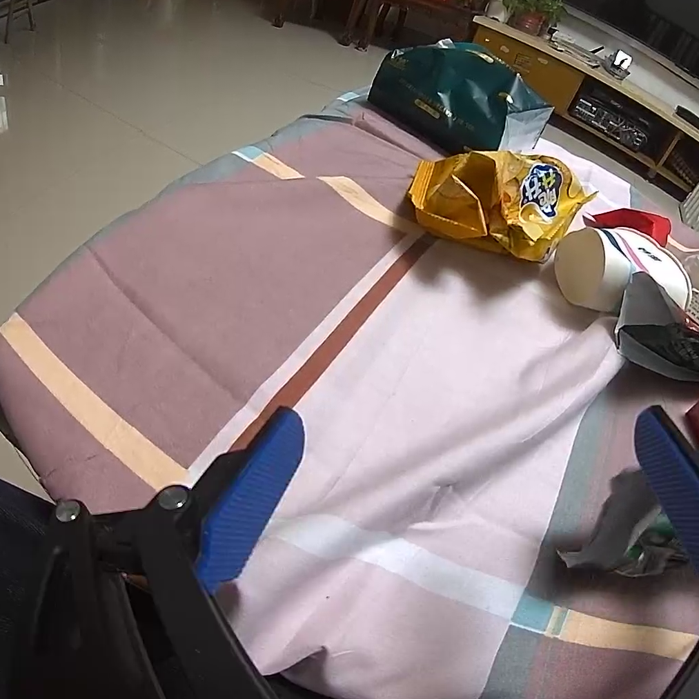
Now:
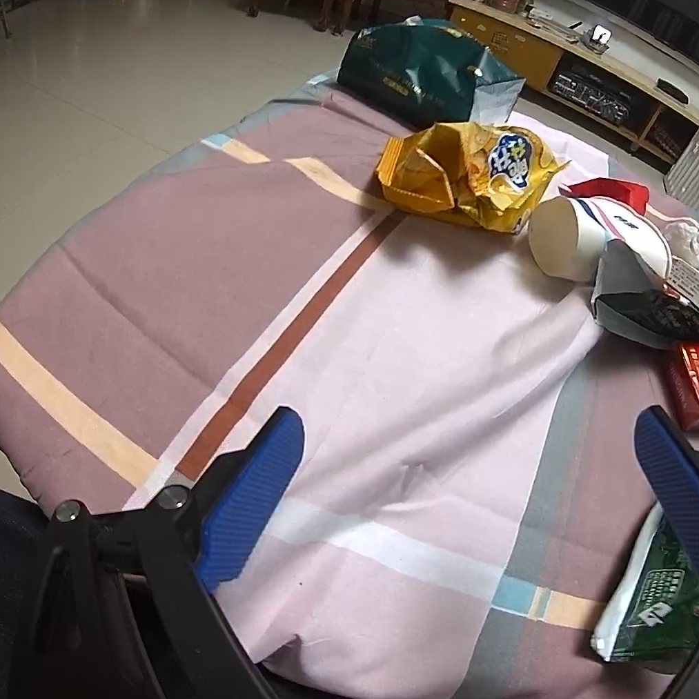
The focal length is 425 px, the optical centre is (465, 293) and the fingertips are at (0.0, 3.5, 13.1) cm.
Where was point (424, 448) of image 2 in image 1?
[453, 470]
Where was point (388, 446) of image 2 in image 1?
[418, 467]
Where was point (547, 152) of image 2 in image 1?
[575, 182]
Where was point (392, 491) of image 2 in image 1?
[422, 510]
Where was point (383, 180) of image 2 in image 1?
[416, 203]
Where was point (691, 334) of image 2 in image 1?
out of view
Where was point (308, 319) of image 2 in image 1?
[340, 339]
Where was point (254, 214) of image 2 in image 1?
[287, 230]
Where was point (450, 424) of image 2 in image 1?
[478, 447]
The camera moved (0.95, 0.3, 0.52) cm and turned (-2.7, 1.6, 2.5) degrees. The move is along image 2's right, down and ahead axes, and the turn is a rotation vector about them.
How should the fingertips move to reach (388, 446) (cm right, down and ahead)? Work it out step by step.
In image 1: (418, 467)
Lens distortion: too large to triangulate
Depth ≈ 13.9 cm
Right of the camera ≈ -2.7 cm
Down from the camera ≈ 5.3 cm
Offset = (right, down, depth) - fingertips = (-2.7, 5.3, 13.9) - (0.0, 3.5, 13.1) = (-2.7, 1.8, 0.8) cm
Would the fingertips close on that exact spot? no
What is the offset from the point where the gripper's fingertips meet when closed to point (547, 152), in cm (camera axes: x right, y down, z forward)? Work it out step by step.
In image 1: (575, 182)
Lens distortion: too large to triangulate
Depth ≈ 28.5 cm
Right of the camera ≈ 5.8 cm
Down from the camera ≈ -10.0 cm
Offset = (right, down, depth) - fingertips = (5.8, -10.0, 28.5) - (0.0, 3.5, 13.1) = (5.8, -13.5, 15.4) cm
Would the fingertips close on that exact spot? no
